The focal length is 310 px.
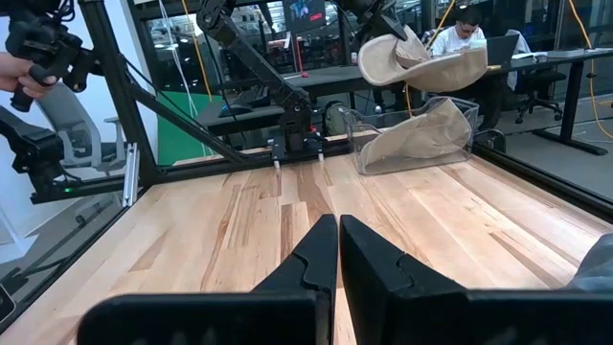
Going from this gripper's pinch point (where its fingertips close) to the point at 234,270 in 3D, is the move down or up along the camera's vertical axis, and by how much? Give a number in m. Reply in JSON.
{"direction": "down", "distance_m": 0.107}

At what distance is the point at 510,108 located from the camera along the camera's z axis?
3.616m

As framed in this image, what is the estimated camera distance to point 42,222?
110.88 inches

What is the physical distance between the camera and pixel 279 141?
839mm

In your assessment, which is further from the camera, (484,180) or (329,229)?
(484,180)

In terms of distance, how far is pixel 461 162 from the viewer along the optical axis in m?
0.623

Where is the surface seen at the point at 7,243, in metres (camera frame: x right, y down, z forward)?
(-2.509, 0.579, 2.538)

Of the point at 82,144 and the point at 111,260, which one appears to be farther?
the point at 82,144

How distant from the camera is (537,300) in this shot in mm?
35

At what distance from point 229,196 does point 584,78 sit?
421.6 cm

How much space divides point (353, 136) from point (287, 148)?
0.200m

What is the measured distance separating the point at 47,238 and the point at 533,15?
5429 millimetres

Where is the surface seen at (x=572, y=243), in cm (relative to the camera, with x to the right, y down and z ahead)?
(30.2, 8.1, 35.5)

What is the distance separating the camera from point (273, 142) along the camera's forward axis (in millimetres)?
836

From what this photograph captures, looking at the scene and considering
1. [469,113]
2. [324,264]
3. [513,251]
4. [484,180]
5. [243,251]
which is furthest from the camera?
[469,113]

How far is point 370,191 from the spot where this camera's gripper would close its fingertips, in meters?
0.464

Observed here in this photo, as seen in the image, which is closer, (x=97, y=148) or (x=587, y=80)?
(x=97, y=148)

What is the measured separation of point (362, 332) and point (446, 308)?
0.044m

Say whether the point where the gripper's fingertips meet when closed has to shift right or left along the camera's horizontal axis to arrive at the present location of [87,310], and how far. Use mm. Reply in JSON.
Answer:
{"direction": "left", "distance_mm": 280}

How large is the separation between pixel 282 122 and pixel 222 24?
0.804ft

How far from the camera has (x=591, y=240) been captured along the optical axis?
0.357 metres

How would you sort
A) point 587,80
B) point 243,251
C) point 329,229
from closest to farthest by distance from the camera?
point 329,229, point 243,251, point 587,80

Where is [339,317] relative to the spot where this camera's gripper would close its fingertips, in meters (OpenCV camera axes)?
(0.017, 0.123, 0.195)

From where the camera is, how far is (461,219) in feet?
1.429

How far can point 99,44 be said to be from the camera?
0.625 meters

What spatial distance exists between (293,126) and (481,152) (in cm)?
41.4

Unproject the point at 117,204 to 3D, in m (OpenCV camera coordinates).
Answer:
(-0.430, 0.068, 0.682)
